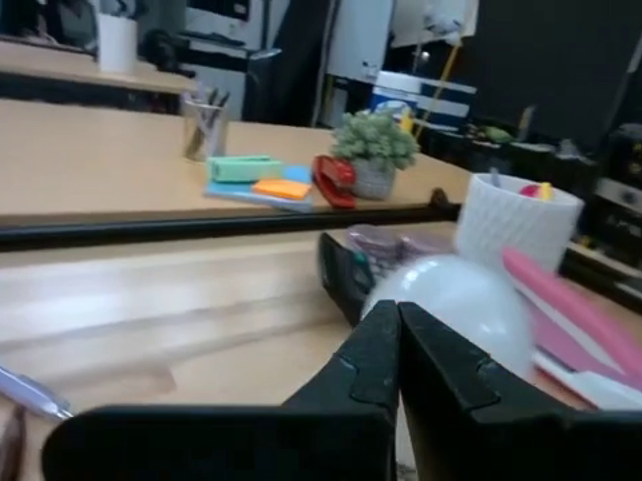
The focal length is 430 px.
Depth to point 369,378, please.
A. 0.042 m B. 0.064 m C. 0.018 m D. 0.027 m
B.
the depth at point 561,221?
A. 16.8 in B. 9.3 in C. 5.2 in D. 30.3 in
A.
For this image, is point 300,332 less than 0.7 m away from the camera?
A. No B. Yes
B.
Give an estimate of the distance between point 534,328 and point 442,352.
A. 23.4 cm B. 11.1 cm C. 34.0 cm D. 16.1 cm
C.
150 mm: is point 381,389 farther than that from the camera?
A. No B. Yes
A.
